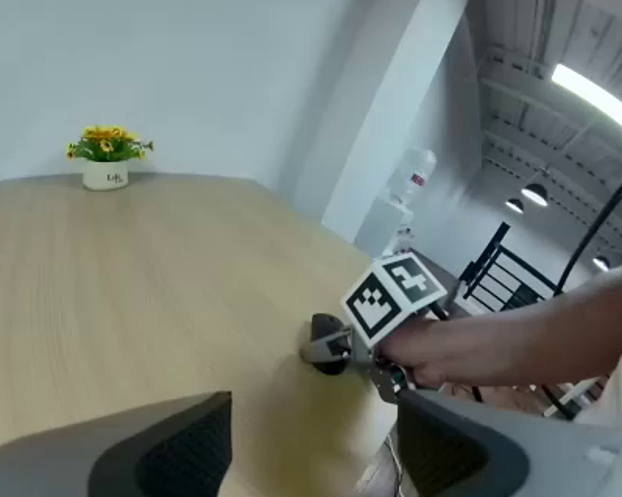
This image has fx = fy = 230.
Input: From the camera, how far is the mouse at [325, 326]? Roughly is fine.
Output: roughly 353 millimetres
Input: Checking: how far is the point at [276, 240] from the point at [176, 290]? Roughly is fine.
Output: roughly 323 millimetres
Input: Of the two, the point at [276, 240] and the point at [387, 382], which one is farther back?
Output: the point at [276, 240]
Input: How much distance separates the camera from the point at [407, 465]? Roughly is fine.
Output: roughly 64 millimetres
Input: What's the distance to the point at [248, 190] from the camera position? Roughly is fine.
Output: roughly 924 millimetres
